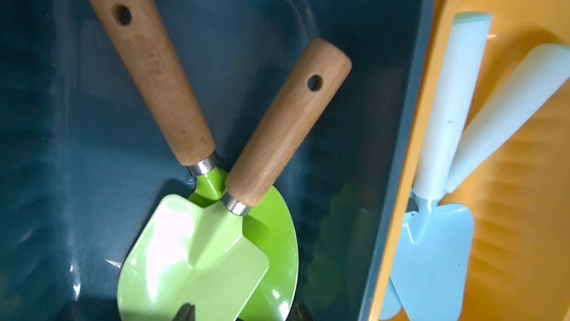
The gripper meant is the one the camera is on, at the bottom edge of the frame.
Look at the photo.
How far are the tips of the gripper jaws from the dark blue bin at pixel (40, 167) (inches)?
4.6 in

